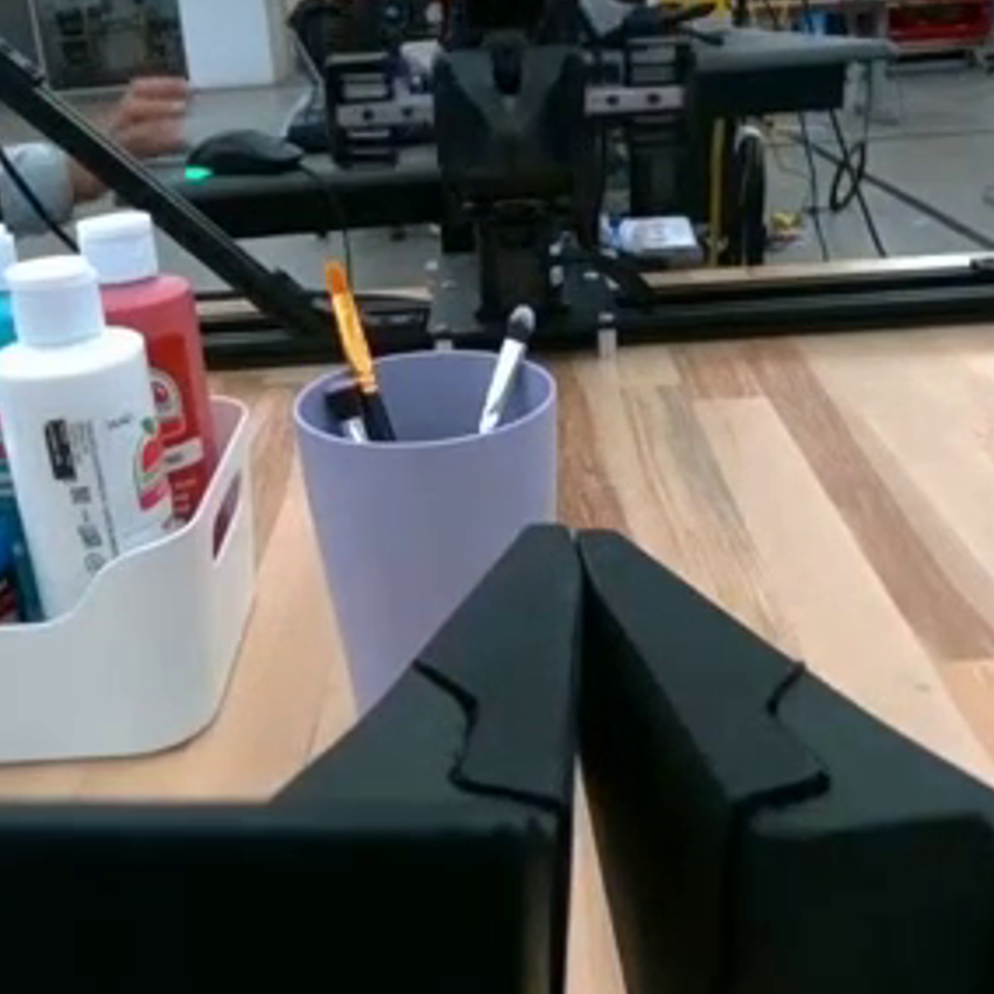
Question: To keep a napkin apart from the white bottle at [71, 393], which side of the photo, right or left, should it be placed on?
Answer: right

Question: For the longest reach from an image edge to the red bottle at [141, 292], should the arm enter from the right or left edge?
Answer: right

